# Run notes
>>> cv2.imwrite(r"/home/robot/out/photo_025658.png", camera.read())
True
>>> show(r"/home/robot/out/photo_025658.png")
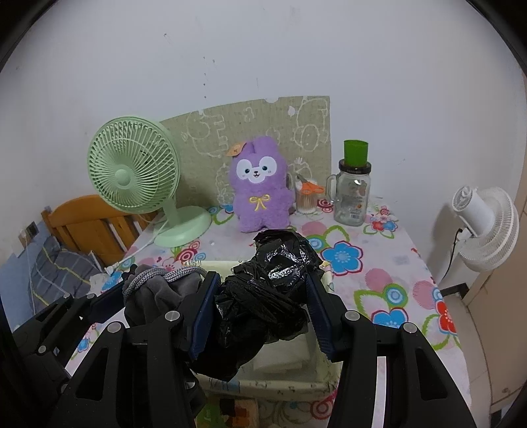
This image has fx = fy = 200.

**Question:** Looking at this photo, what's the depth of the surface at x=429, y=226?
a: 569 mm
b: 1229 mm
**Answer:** a

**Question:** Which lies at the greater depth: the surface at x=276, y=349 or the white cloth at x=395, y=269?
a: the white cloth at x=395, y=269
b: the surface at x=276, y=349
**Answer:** a

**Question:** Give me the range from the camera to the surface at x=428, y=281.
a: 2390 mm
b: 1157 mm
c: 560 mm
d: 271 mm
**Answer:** d

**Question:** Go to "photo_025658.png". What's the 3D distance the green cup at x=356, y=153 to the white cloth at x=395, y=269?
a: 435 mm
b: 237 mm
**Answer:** b

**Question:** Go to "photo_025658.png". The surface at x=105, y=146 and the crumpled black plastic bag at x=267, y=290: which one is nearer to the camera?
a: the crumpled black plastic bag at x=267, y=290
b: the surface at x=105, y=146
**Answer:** a

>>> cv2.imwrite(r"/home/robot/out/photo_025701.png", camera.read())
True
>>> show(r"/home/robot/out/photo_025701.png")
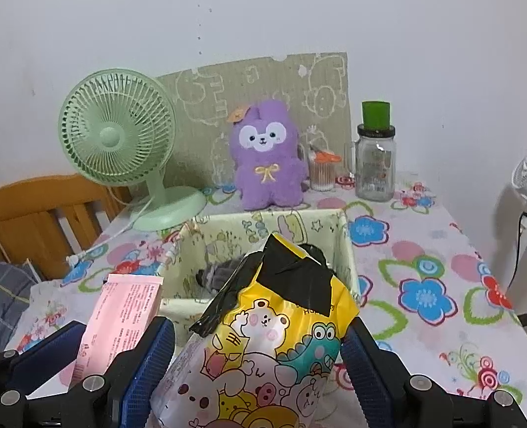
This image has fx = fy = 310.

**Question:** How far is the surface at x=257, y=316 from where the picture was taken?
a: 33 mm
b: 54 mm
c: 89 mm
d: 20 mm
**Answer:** c

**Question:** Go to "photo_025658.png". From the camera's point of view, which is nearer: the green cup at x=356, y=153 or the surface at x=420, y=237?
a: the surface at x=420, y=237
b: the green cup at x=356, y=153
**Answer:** b

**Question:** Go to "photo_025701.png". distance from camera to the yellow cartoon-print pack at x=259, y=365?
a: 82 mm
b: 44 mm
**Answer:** a

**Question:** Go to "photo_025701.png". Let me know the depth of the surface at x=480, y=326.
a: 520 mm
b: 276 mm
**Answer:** b

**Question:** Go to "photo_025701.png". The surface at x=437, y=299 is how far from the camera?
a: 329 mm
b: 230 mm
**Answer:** a

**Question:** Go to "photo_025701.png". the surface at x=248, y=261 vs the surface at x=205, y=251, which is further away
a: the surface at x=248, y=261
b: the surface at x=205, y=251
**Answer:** b

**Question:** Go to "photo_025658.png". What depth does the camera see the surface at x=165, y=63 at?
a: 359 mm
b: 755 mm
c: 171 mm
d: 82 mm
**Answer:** a

